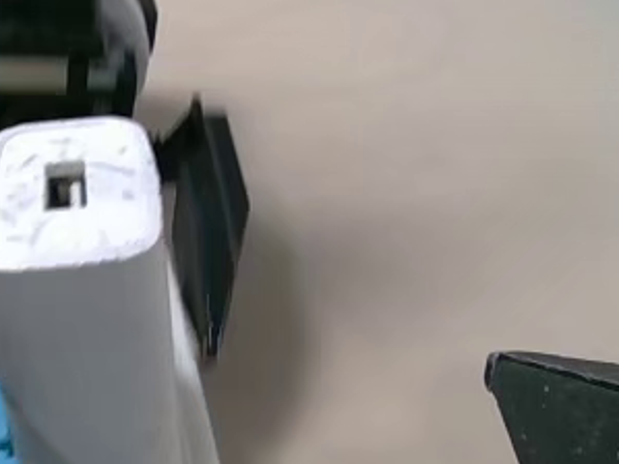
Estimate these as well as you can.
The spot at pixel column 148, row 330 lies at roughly 4 inches from the camera.
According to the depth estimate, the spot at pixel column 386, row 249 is 9 inches from the camera.
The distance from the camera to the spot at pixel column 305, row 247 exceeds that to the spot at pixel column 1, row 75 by 2 inches.
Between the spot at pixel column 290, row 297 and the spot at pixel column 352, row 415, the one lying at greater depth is the spot at pixel column 290, row 297.
